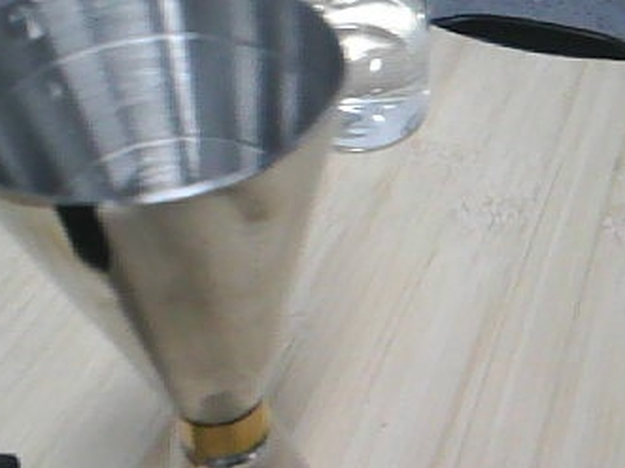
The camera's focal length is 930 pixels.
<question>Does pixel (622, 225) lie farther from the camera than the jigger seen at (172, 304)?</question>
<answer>yes</answer>
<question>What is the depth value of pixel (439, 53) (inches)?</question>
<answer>12.5 in</answer>
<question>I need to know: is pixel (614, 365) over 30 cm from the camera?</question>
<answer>no</answer>
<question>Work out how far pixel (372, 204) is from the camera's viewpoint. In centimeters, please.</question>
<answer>26.2 cm</answer>
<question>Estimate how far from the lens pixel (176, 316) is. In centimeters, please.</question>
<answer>11.0 cm</answer>
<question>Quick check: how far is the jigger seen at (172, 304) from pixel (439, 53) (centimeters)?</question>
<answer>23.0 cm</answer>
